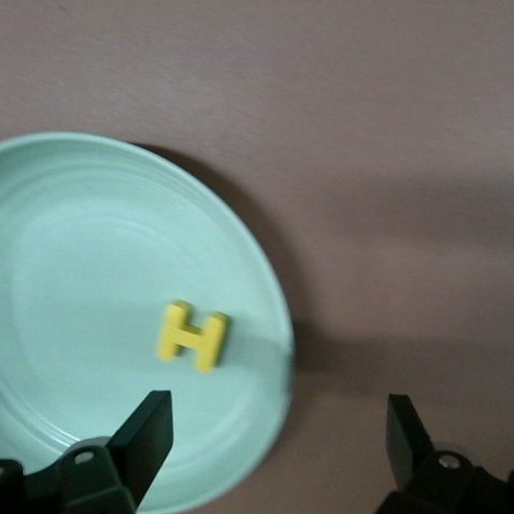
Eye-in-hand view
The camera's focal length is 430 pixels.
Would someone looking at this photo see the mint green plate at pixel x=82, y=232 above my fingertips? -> yes
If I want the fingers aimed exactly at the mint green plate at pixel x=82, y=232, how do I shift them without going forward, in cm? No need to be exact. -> 10 centimetres to the left / 7 centimetres up
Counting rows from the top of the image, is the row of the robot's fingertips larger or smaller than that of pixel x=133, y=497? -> smaller
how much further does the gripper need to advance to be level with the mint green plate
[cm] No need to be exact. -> 6 centimetres
